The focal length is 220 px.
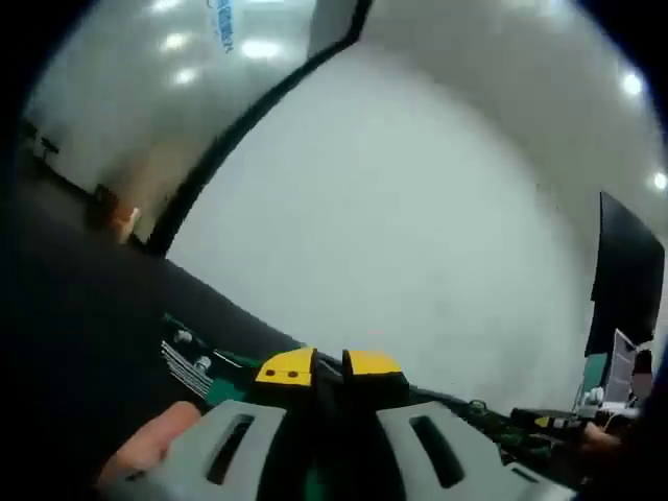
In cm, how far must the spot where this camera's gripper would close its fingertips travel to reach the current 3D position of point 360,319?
57.1

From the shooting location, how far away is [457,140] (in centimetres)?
90.8

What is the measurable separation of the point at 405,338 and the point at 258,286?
0.507 metres

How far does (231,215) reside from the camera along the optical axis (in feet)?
2.037

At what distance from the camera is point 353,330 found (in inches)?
25.83

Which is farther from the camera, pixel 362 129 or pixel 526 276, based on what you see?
pixel 526 276

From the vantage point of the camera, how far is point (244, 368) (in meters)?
0.225

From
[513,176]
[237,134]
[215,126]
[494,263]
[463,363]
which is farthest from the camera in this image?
[513,176]

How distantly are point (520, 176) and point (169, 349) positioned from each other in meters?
1.729

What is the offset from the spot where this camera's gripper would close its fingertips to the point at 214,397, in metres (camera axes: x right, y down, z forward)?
(-0.102, 0.072, 0.010)

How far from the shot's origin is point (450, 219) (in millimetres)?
809

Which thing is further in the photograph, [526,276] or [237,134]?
[526,276]

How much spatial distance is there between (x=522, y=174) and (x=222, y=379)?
173.9 centimetres

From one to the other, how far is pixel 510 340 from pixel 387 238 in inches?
35.37

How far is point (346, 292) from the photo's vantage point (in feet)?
2.194

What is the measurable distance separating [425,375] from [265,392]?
2.696 ft

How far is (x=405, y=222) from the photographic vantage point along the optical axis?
75.4 cm

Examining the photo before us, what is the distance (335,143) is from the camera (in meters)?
0.739

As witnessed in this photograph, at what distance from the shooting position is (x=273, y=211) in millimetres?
654

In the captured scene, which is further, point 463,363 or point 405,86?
point 405,86

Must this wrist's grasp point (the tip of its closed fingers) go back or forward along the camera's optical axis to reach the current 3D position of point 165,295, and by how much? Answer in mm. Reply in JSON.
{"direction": "forward", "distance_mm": 154}

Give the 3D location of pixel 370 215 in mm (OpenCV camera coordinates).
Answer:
(104, -116, 725)

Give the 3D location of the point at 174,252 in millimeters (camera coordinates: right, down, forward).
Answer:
(-514, 4, 559)

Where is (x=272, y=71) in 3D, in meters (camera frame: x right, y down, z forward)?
(-0.242, -0.661, 0.594)

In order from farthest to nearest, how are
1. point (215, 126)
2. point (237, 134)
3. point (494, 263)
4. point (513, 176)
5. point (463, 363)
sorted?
1. point (513, 176)
2. point (494, 263)
3. point (463, 363)
4. point (237, 134)
5. point (215, 126)

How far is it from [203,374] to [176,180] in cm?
59.9

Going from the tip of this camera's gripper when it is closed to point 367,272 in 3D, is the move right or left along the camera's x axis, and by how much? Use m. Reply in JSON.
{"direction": "right", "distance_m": 0.095}
